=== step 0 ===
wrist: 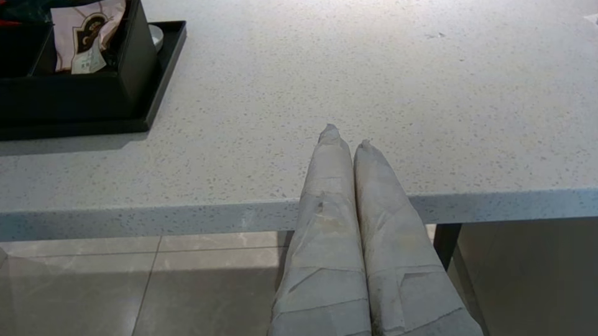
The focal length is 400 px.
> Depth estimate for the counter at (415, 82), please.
426 mm
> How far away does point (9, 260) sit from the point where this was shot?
1349 mm
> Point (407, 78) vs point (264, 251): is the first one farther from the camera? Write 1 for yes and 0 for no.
0
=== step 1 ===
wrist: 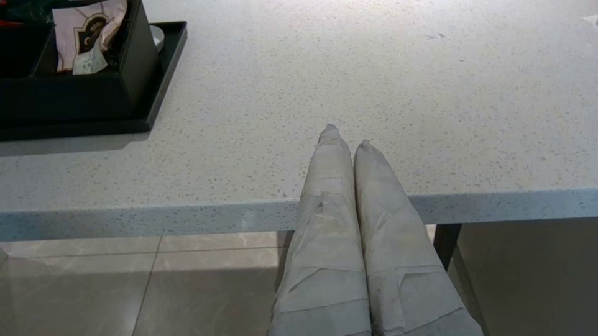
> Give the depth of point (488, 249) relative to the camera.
991 mm
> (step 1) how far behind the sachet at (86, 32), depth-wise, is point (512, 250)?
480 mm
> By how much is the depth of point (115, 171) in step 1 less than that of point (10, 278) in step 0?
951 mm
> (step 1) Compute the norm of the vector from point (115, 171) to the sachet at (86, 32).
151 mm
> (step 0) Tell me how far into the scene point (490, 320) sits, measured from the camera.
983 mm
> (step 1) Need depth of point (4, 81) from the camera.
362 mm
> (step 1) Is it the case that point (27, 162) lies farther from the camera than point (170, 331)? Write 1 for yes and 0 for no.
0
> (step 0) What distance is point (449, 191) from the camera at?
306 mm
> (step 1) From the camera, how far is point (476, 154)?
340 mm
